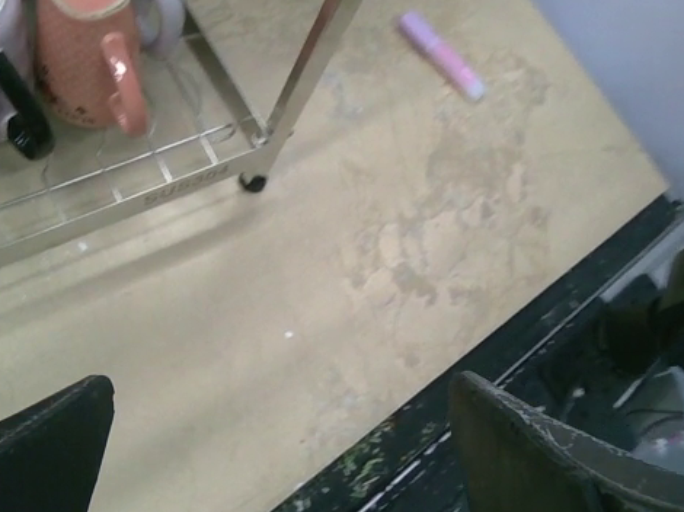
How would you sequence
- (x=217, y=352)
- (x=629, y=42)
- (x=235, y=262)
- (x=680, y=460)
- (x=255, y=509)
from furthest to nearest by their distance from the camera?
(x=629, y=42) > (x=680, y=460) > (x=235, y=262) > (x=217, y=352) > (x=255, y=509)

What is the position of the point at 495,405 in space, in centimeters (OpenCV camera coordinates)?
(3.1, 3.1, 11.6)

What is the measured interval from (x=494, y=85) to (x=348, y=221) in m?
0.272

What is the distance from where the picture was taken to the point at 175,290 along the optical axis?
0.415m

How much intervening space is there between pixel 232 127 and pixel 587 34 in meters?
0.495

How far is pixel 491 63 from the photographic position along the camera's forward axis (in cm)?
66.0

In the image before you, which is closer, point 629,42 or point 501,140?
point 501,140

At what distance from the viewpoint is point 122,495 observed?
13.73 inches

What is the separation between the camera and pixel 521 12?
0.722m

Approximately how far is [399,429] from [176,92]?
0.336 meters

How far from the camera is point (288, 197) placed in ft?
1.592

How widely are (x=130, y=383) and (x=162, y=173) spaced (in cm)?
16.8

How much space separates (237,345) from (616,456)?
352mm

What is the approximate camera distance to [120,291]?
0.398 metres

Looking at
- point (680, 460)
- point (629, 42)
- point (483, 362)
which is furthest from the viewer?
point (629, 42)

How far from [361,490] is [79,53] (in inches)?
13.82

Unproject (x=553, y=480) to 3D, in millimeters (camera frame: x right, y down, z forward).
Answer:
(33, 35, 87)

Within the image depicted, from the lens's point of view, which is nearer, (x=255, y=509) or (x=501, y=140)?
(x=255, y=509)

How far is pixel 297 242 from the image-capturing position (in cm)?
47.2

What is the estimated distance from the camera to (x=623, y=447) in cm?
51.9

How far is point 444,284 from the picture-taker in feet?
1.695

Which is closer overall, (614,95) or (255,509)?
(255,509)

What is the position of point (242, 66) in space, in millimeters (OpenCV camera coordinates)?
(-91, -171, 518)
